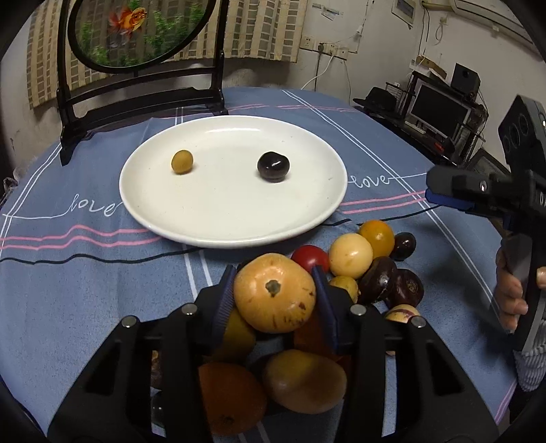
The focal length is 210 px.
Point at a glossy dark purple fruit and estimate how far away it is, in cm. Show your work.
Location: (273, 166)
Opposite edges: (258, 161), (287, 173)
Size in the image = sqrt((287 - 258)**2 + (173 - 161)**2) = 31 px
True size ~ 3.5 cm
Distance = focal length * true size / size in the image = 210 * 3.5 / 31 = 23.7 cm
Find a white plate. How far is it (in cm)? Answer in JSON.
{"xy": [235, 222], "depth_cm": 19.0}
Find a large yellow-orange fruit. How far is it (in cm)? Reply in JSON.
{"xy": [274, 292], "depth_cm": 9.5}
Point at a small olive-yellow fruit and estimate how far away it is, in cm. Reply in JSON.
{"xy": [182, 162], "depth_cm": 22.0}
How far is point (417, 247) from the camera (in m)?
0.20
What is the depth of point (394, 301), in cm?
14.0
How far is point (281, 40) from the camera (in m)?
0.74
